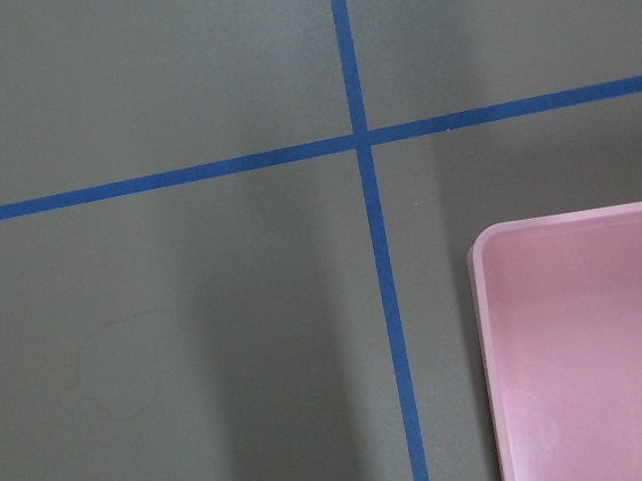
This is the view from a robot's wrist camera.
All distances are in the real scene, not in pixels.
distance from pixel (366, 18) to pixel (214, 9) is roughly 11cm
The segment joining pixel (271, 285) and pixel (594, 203) has a length of 22cm.
The actual distance between pixel (486, 270) and pixel (349, 19) is close to 19cm.
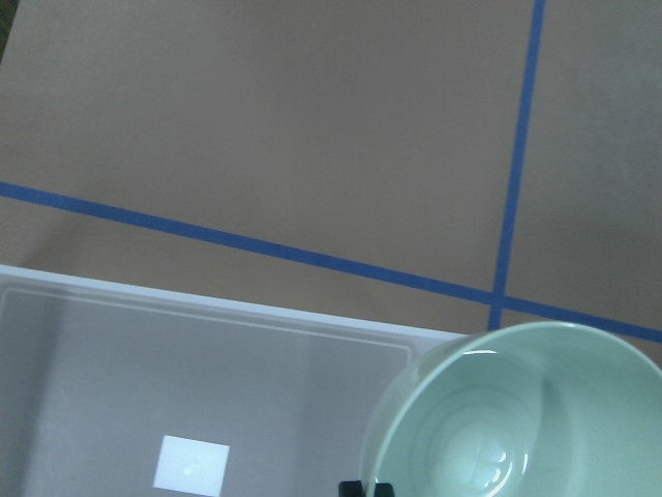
distance from pixel (626, 180) to pixel (24, 81) is roughly 50cm
The segment joining pixel (273, 268) and pixel (598, 348) has a length of 23cm.
The actual distance between pixel (140, 78) and pixel (520, 447) is close to 36cm.
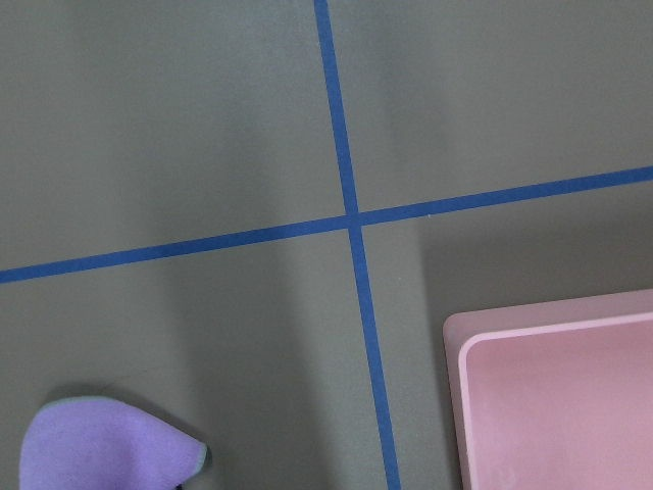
distance from pixel (271, 108) to pixel (145, 95) is roughly 10cm
The segment joining pixel (303, 54) and pixel (506, 325) has a length of 24cm.
The actual distance between pixel (197, 183) and pixel (71, 101) is close to 12cm.
